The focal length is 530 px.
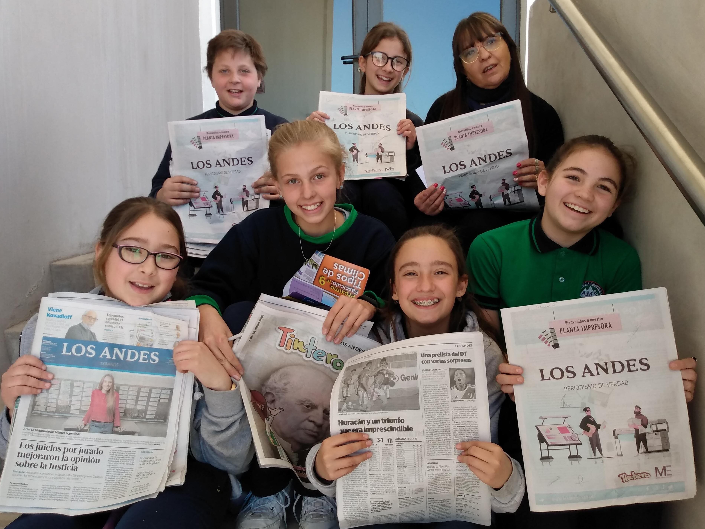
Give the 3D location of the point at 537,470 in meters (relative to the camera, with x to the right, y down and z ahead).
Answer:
(0.36, 0.40, 1.01)

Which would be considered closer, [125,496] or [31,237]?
[125,496]

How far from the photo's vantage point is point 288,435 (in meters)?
1.24

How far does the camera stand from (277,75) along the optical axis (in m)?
4.08

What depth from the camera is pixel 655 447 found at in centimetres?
101

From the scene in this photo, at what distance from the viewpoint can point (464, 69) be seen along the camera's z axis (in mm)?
2031

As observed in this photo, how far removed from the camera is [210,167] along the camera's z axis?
75.6 inches

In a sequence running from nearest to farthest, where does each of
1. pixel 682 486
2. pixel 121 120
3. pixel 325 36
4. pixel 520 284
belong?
pixel 682 486 < pixel 520 284 < pixel 121 120 < pixel 325 36

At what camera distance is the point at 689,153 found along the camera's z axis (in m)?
0.92

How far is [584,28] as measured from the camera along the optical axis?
4.29 ft

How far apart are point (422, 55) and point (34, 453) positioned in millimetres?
3622

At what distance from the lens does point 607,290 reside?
1385 millimetres

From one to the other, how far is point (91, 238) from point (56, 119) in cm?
54

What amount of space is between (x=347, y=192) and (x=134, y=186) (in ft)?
4.48

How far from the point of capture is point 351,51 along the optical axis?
399 centimetres

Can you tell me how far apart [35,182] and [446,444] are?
1812 millimetres

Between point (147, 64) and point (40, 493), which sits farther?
point (147, 64)

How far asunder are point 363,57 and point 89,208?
1.40m

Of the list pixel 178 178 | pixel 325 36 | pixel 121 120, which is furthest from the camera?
pixel 325 36

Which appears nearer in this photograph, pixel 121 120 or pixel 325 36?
pixel 121 120

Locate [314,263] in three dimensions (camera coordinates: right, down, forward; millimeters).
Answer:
(-107, -3, 1458)

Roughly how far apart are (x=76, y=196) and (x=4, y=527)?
1404 mm

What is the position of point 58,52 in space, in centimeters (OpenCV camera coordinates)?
(-120, -86, 215)
